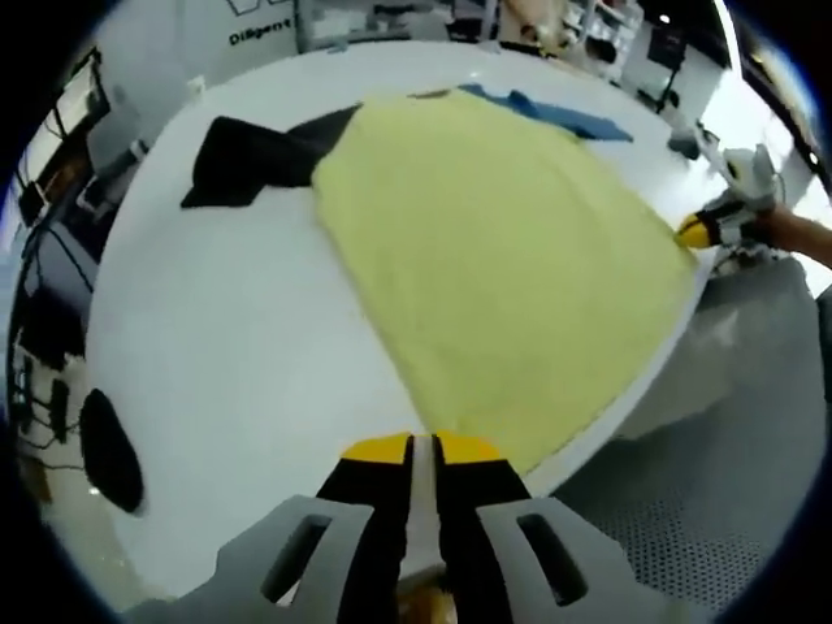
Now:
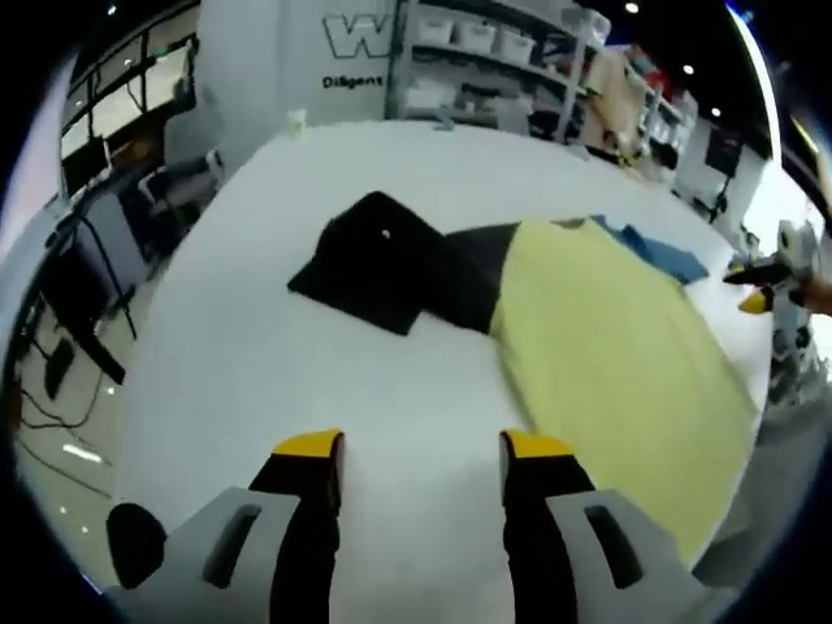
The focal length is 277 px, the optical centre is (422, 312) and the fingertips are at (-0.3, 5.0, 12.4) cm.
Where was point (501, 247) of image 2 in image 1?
[340, 126]
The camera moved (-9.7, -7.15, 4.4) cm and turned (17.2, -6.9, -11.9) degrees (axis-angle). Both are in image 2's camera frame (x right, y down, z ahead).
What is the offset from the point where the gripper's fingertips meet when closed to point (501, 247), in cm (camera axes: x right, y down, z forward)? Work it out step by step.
Match in image 1: (340, 126)
Lens distortion: too large to triangulate
Depth by eye ≈ 25.9 cm
Right of the camera ≈ 7.7 cm
Down from the camera ≈ -6.4 cm
Offset = (right, down, depth) − fingertips = (7.7, -6.4, 25.9) − (-0.3, 5.0, 12.4) = (8.0, -11.4, 13.5) cm
Between the fingers? no
